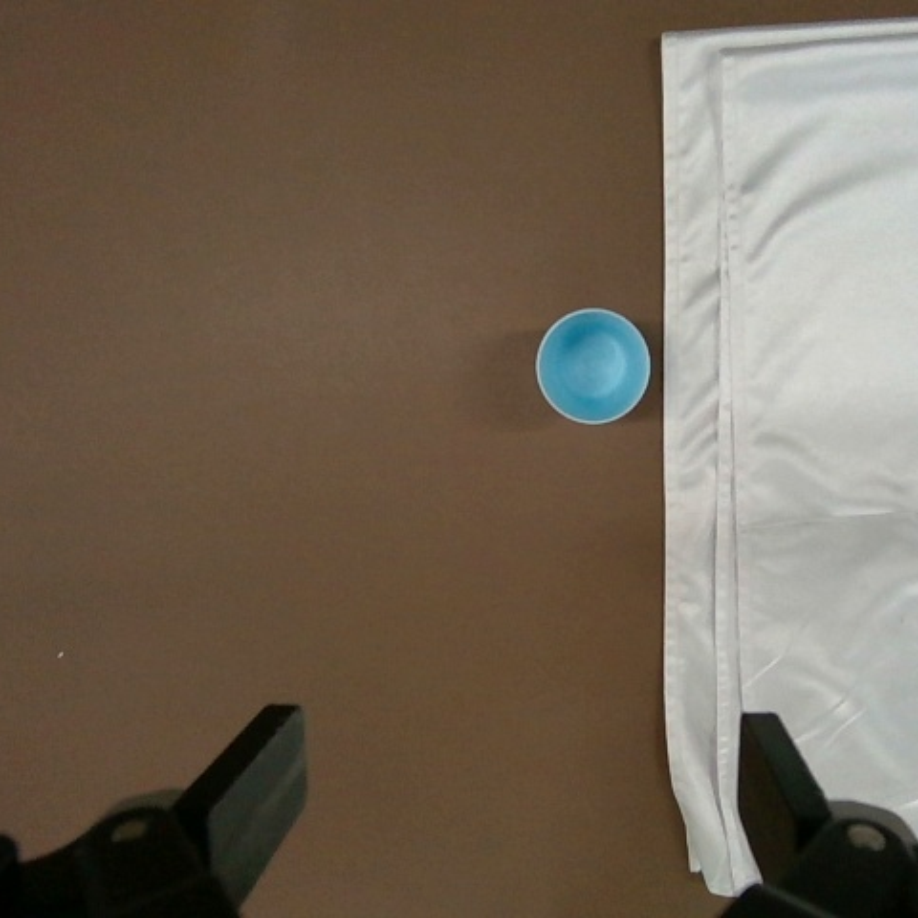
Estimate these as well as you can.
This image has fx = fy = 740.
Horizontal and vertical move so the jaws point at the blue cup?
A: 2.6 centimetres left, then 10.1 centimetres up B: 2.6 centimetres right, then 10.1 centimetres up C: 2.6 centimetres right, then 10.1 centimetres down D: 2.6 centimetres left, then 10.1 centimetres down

B

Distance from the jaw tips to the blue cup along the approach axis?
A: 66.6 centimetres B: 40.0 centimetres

B

